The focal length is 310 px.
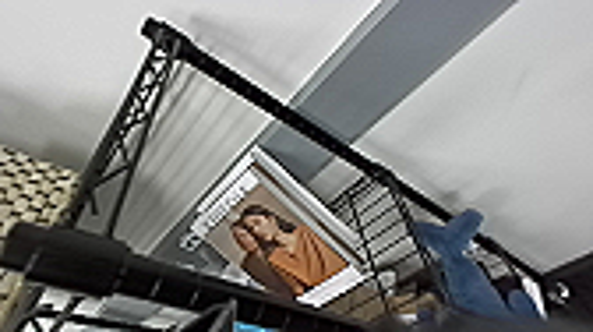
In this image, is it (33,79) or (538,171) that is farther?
(538,171)

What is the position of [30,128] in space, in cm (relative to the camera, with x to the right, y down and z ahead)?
(-45.5, -7.0, 53.9)

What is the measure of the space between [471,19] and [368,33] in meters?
0.156

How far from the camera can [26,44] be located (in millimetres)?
453

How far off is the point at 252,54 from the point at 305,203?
0.257 metres

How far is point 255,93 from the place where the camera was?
456mm

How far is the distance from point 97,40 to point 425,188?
69.3 cm

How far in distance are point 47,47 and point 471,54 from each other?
66.5 cm

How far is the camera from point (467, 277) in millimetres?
615

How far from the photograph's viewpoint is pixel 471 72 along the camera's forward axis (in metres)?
0.527

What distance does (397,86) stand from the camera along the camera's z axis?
519 mm

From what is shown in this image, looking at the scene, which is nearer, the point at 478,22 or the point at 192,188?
the point at 478,22

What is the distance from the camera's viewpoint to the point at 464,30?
467 millimetres

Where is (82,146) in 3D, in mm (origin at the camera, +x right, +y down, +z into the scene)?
(-382, -41, 571)

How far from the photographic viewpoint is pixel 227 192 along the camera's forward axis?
516 mm

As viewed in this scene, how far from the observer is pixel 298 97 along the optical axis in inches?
20.54

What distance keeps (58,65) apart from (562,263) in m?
1.382

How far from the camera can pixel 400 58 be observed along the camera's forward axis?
486 mm

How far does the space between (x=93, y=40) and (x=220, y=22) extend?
0.193 meters

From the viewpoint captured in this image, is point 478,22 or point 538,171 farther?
point 538,171

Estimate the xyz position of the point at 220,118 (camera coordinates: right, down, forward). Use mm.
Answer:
(-119, -89, 543)
